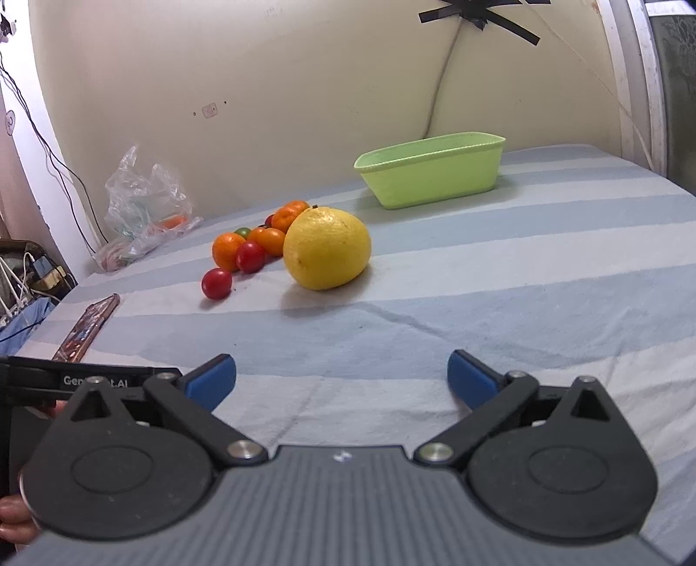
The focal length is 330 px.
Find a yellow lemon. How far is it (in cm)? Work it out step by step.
Pixel: (327, 248)
Edges: (284, 241), (369, 258)
Size in pixels = √((369 - 284)² + (258 - 241)²) = 87 px
Actual size ≈ 6.1 cm
Depth = focal length × actual size / size in pixels = 330 × 6.1 / 87 = 23.1 cm
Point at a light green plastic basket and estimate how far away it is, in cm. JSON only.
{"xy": [431, 170], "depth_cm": 29.8}
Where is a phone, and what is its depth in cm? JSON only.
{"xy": [73, 348], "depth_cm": 28.6}
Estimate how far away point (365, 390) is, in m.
0.153
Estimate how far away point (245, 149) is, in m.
0.551
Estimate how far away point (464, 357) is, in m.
0.117
